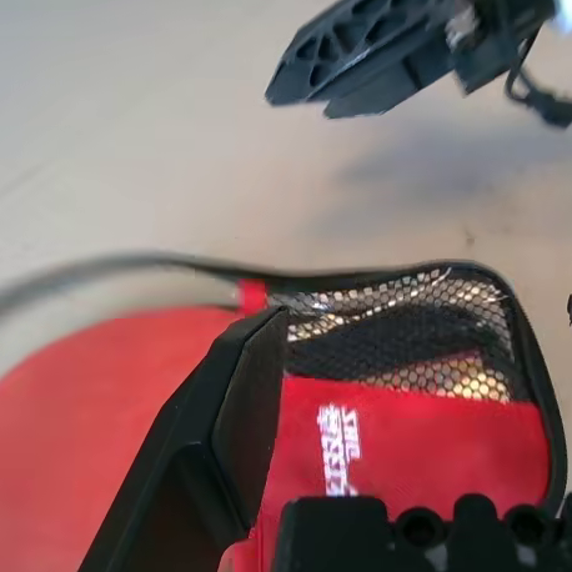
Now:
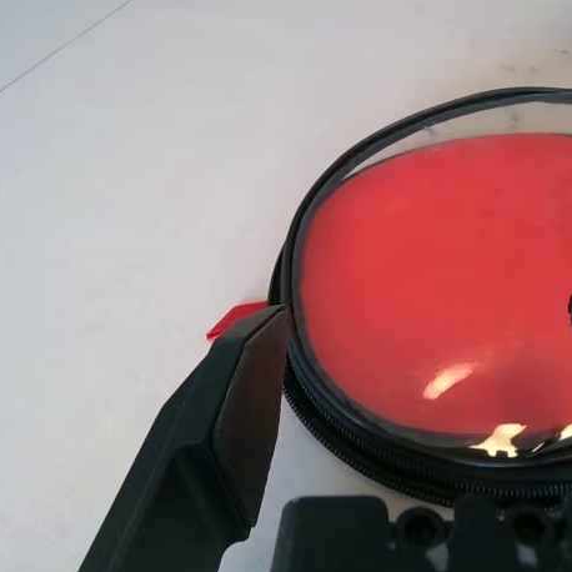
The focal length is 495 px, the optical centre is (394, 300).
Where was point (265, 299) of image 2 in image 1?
hidden
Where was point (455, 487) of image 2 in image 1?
out of view
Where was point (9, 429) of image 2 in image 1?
out of view
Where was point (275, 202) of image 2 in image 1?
hidden
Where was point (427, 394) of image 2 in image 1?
out of view
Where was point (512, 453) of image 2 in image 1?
out of view
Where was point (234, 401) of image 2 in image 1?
on the gripper
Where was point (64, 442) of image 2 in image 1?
out of view
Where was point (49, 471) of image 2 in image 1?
out of view
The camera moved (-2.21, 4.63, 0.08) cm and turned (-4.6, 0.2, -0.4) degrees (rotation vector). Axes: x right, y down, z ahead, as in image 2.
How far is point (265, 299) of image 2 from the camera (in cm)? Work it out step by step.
In image 1: hidden, so can't triangulate
Depth: about 21.8 cm
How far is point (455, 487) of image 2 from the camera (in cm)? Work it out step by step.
In image 1: out of view, so can't triangulate
Depth: about 15.2 cm
